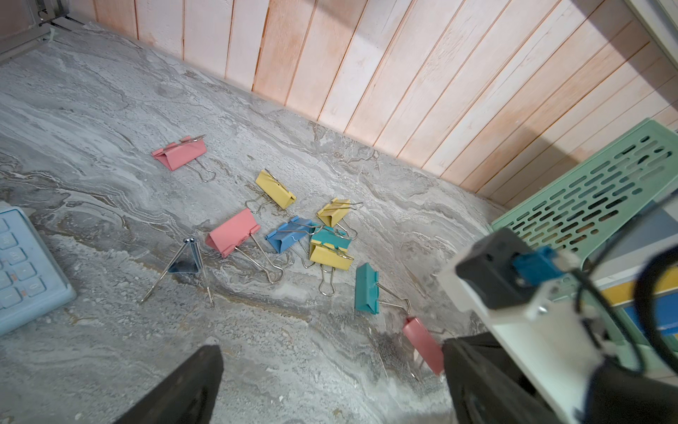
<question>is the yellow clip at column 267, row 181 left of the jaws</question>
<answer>Yep.</answer>
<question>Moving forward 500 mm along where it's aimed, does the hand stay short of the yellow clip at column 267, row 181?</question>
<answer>Nope.</answer>
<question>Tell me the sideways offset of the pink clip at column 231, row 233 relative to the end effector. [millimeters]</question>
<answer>Left: 101 mm.</answer>
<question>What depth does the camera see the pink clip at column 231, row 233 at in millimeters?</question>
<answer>236 mm.</answer>
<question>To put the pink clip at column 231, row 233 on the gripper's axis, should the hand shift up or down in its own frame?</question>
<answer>Down.</answer>
